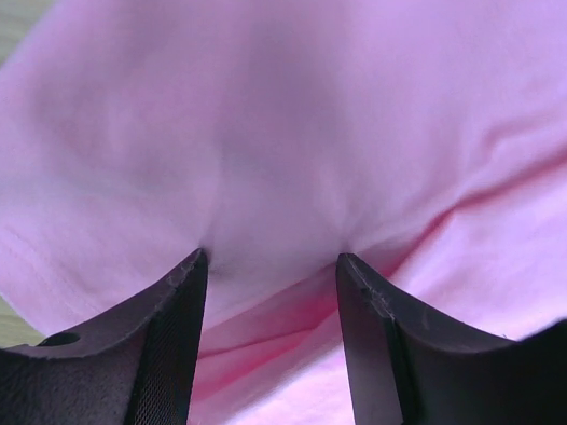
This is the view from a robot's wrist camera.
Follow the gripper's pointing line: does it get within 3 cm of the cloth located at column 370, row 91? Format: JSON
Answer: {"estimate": false}
